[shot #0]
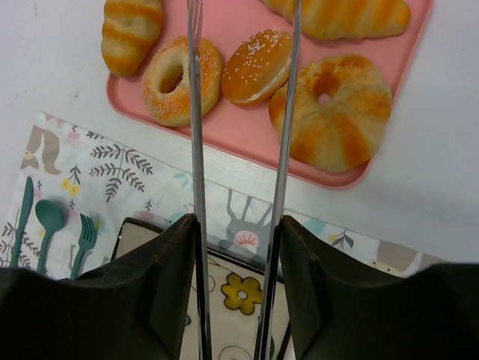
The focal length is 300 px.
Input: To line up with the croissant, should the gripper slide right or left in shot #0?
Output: Right
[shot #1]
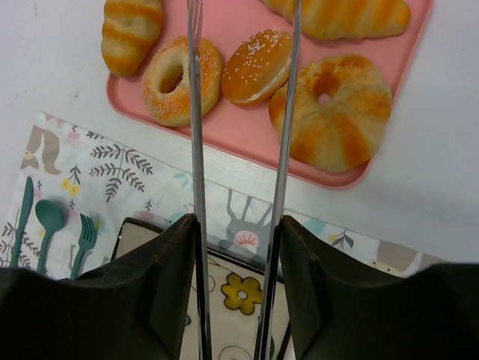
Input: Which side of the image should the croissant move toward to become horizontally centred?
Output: Left
